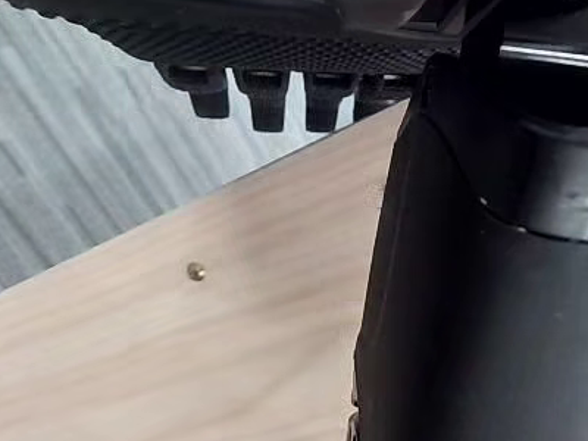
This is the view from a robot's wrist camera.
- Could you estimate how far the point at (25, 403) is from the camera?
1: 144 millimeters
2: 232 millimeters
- 2
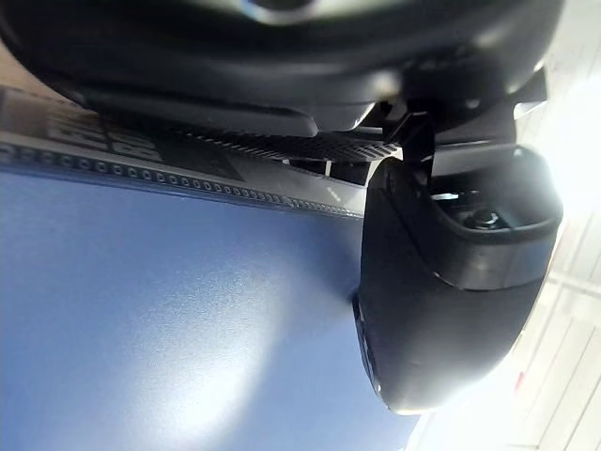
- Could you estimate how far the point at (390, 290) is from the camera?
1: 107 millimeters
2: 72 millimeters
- 2
